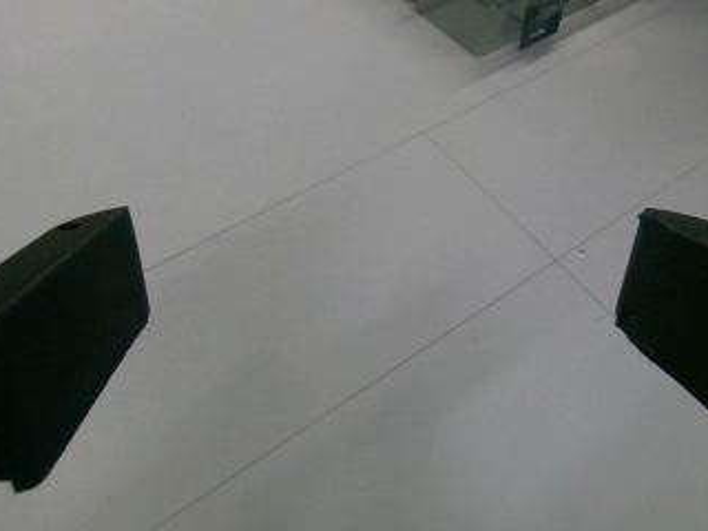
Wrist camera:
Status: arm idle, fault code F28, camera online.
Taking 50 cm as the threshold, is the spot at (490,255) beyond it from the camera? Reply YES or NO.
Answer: NO
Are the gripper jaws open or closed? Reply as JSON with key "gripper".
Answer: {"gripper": "open"}
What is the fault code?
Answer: Fault code F28
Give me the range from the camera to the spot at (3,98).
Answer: 25.5 cm
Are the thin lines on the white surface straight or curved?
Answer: Straight
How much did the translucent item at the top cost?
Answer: I can't tell its price from the photo.
